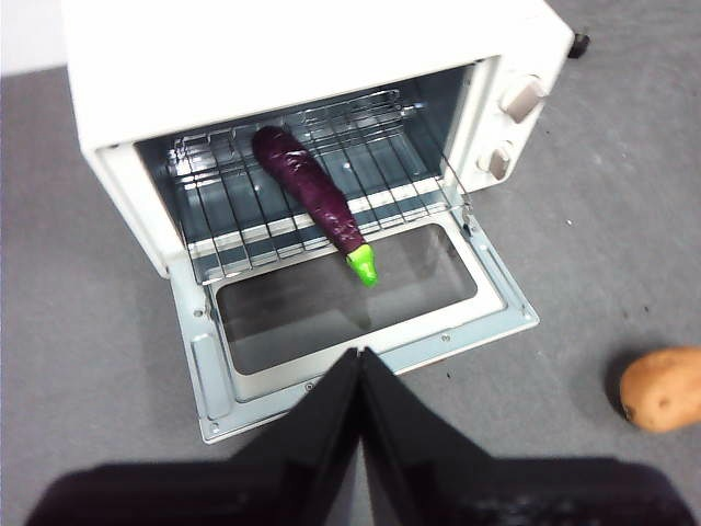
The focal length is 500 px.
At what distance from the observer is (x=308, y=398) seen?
0.100m

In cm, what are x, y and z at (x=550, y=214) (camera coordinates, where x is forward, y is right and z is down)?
(54.8, 21.0, -5.4)

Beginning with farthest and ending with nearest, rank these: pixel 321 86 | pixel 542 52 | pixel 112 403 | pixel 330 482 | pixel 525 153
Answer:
1. pixel 525 153
2. pixel 112 403
3. pixel 542 52
4. pixel 321 86
5. pixel 330 482

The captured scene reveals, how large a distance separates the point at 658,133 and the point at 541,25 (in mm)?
337

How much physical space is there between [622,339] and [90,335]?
498mm

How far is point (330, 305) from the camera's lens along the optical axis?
483 mm

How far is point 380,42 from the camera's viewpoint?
36.1 cm

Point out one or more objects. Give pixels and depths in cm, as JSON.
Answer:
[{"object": "dark purple eggplant", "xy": [309, 189], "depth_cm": 40.3}, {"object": "oven door", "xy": [340, 318], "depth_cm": 47.6}]

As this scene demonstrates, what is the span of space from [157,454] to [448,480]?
16.45 inches

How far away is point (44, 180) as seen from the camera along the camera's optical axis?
545 millimetres

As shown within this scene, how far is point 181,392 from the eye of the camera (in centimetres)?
43.5

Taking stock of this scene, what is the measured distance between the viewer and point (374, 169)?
1.722 ft

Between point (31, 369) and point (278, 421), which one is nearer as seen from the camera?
point (278, 421)

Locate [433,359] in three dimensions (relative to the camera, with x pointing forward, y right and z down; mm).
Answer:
(410, 61, 79)

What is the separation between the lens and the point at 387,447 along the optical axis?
0.083 metres

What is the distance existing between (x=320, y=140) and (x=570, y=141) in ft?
1.002

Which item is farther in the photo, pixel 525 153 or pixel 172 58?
pixel 525 153

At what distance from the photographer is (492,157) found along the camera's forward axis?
0.472m
